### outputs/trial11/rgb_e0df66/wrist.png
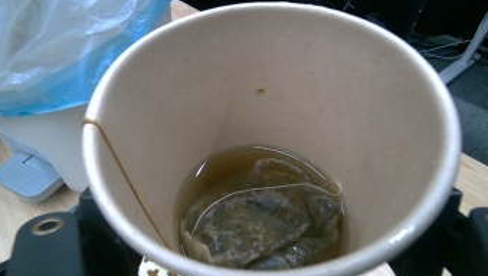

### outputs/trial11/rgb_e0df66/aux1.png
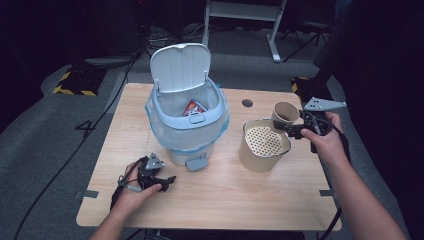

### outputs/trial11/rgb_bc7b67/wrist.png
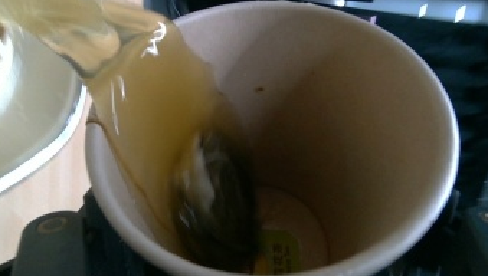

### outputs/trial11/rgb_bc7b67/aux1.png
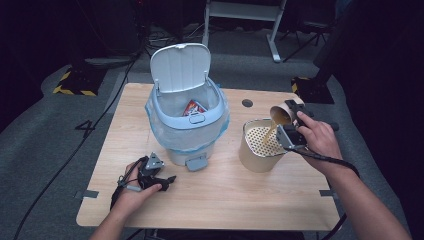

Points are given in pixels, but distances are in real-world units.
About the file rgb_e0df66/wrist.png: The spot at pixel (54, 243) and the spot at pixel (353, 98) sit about 8.2 cm from each other.
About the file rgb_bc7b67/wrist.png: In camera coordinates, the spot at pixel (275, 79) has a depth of 10.1 cm.
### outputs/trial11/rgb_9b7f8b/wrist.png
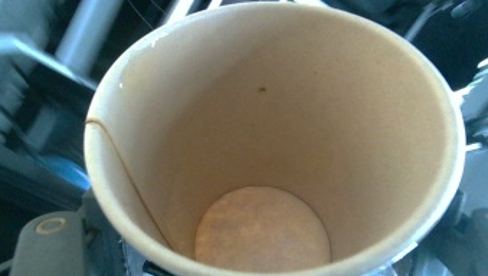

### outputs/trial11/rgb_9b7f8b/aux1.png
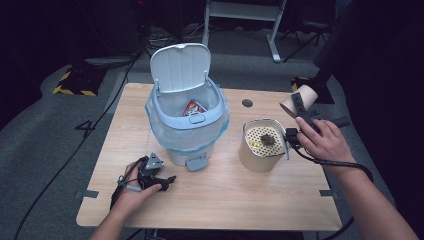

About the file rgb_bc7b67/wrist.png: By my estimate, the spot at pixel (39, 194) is 29.1 cm from the camera.
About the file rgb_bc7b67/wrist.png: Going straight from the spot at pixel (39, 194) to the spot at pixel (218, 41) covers 28.8 cm.
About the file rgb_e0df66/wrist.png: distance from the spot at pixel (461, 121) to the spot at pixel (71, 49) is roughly 164.3 cm
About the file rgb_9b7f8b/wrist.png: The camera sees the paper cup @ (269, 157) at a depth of 13.8 cm.
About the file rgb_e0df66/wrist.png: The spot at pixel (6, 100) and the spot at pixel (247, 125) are 18.4 cm apart.
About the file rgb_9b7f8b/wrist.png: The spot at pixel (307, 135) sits 11.5 cm from the camera.
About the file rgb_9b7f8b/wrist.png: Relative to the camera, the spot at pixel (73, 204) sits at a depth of 122.8 cm.
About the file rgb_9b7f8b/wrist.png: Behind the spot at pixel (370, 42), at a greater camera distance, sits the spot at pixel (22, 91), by 176.5 cm.
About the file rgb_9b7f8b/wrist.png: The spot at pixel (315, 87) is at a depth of 9.6 cm.
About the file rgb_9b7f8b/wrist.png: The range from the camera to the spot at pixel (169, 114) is 9.3 cm.
